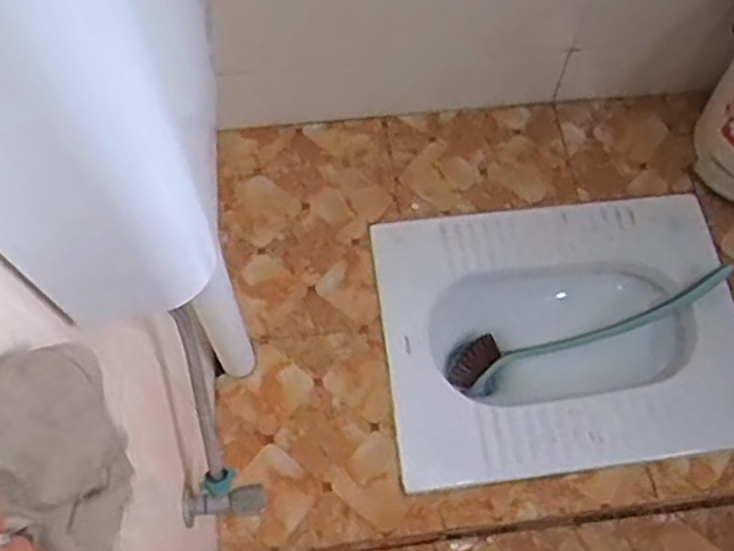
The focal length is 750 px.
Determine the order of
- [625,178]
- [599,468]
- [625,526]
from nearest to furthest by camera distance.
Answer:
[599,468]
[625,526]
[625,178]

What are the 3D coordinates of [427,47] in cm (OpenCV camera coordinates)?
(11.1, -41.4, 135.7)

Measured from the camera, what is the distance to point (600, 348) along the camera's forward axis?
1.223 meters

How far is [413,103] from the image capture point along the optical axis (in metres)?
1.439

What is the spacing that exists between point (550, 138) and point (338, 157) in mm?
377

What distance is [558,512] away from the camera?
3.407 feet

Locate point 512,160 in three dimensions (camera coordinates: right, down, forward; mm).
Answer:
(250, -198, 1277)

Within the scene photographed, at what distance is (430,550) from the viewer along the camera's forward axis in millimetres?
1136

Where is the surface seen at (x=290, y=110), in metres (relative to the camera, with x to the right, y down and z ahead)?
(-0.153, -0.328, 1.495)

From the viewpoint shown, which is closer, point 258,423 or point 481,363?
point 258,423

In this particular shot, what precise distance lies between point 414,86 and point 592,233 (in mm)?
448

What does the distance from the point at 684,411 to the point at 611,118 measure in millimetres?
528

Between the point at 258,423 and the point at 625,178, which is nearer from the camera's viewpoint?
the point at 258,423

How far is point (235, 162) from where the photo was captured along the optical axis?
1309mm

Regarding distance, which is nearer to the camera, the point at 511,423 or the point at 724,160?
the point at 511,423

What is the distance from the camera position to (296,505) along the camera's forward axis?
3.382ft

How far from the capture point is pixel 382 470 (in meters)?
1.062

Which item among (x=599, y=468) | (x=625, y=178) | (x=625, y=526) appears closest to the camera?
(x=599, y=468)

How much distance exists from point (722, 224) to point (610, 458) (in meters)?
0.458

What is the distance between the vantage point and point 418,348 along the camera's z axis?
3.729ft

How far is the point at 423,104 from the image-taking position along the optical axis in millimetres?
1433

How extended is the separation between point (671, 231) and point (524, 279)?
0.250m

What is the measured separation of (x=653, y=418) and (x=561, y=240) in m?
0.331
